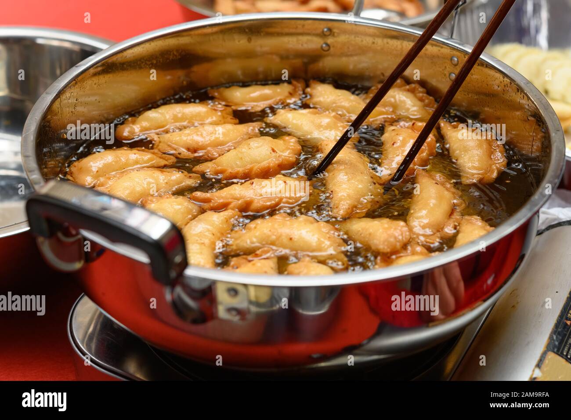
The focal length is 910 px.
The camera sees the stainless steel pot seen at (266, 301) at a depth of 49 centimeters.
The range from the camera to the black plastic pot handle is 45 centimeters.
